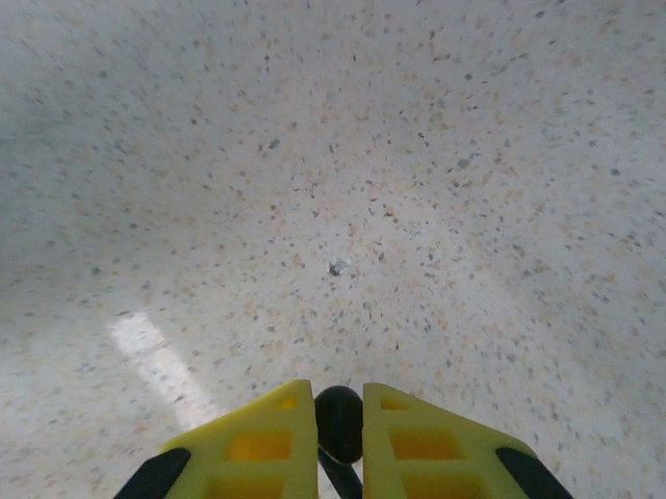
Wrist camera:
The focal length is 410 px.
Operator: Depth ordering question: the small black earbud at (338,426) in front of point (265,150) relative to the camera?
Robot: yes
